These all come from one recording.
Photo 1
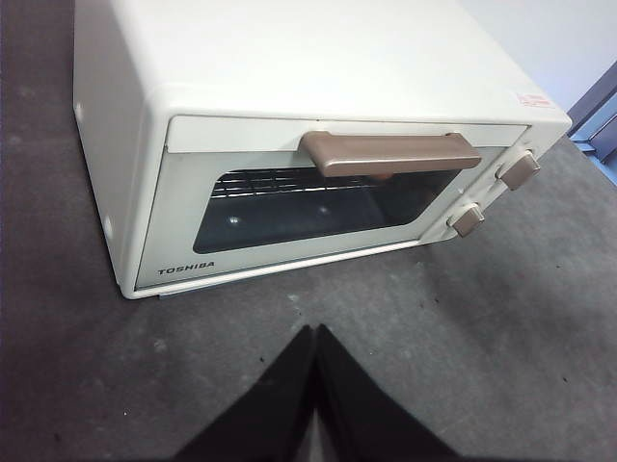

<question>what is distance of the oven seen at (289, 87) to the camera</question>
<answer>23.6 cm</answer>
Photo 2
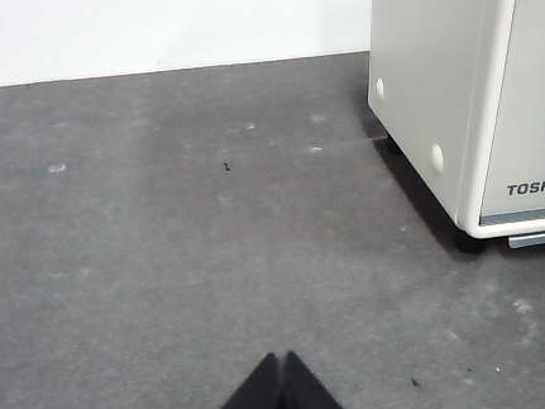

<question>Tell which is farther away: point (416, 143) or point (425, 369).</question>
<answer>point (416, 143)</answer>
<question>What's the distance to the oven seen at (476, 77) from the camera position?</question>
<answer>28.3 cm</answer>
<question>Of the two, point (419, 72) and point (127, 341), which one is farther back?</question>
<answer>point (419, 72)</answer>
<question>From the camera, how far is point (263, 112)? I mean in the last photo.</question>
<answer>57.9 cm</answer>
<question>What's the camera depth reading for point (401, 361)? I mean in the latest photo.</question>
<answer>27.9 cm</answer>
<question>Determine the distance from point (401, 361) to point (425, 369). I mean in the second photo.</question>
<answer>1.2 cm</answer>
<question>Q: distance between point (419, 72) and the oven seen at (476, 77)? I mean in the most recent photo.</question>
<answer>7.9 cm</answer>
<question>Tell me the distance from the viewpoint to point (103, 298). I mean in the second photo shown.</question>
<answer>33.6 cm</answer>
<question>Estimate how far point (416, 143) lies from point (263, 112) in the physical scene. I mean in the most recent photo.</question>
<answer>23.2 cm</answer>
